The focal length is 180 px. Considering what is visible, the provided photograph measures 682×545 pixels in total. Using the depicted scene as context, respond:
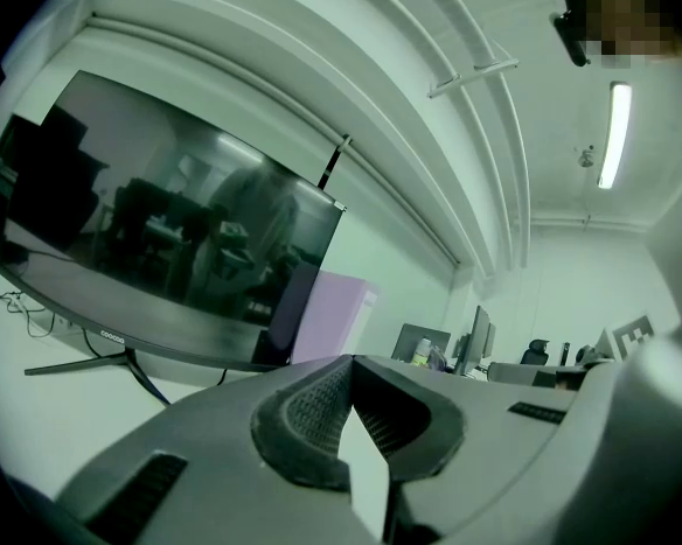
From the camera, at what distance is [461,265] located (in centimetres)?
174.6

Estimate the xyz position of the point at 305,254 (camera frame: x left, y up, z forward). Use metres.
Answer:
(0.064, 0.032, 0.314)

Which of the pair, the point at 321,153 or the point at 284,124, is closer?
the point at 284,124

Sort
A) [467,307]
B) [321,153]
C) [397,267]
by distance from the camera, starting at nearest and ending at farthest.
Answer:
1. [321,153]
2. [397,267]
3. [467,307]

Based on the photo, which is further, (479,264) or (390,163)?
(479,264)

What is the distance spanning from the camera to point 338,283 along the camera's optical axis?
0.941ft

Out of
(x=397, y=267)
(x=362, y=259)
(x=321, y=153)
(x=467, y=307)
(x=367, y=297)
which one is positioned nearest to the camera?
(x=367, y=297)

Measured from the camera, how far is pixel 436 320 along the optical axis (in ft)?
5.275

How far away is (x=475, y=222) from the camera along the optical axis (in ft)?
4.240

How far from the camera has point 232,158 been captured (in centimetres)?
21.5

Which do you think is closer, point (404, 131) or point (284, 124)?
point (284, 124)

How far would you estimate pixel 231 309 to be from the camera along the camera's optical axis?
25.6cm

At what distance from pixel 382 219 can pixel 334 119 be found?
1.973ft

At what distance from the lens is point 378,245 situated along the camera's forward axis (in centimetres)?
101.7

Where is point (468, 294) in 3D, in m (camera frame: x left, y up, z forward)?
(-1.351, -0.243, 1.602)

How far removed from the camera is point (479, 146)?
0.671 m

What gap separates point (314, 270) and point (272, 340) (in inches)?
5.97

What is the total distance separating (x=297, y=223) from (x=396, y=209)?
95.4cm

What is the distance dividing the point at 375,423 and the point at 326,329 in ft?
0.636

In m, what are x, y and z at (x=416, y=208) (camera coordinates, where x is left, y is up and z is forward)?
(-0.537, 0.463, 1.155)

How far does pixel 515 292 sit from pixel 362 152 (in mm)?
2739

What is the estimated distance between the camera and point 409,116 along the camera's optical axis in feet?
2.273

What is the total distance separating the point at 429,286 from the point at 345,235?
988 mm
